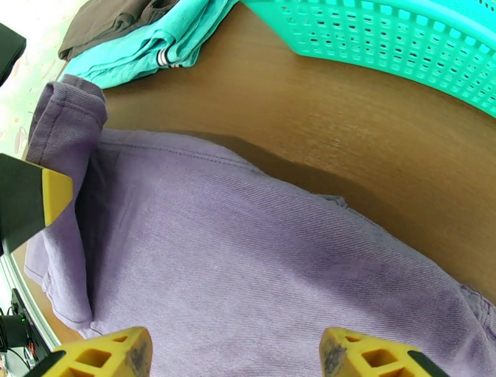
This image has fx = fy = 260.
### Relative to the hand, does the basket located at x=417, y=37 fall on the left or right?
Right.

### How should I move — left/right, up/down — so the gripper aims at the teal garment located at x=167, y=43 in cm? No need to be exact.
8 centimeters left; 13 centimeters up.

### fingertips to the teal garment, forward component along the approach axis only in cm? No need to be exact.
20 centimeters.

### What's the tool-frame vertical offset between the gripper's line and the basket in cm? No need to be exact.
13 centimeters up.

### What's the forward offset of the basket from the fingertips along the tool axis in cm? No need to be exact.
7 centimeters.

